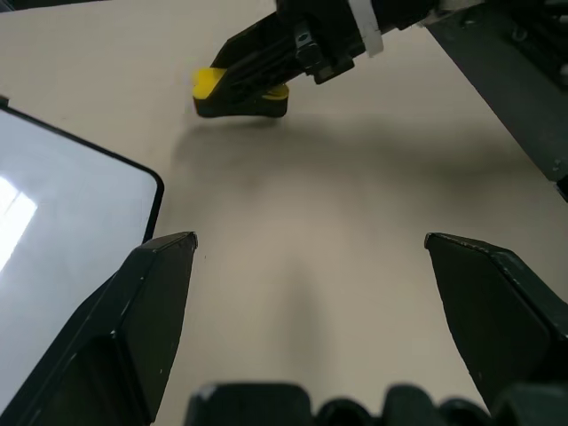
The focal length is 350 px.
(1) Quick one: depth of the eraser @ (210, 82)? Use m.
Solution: Around 0.241 metres.
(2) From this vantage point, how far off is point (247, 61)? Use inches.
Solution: 8.4 inches.
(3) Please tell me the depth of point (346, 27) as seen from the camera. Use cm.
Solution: I'd say 19.1 centimetres.
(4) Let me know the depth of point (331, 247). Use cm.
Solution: About 20.7 centimetres from the camera.
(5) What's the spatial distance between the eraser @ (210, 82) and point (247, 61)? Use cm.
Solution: ~3.8 centimetres
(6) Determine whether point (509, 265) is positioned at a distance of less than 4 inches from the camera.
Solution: Yep
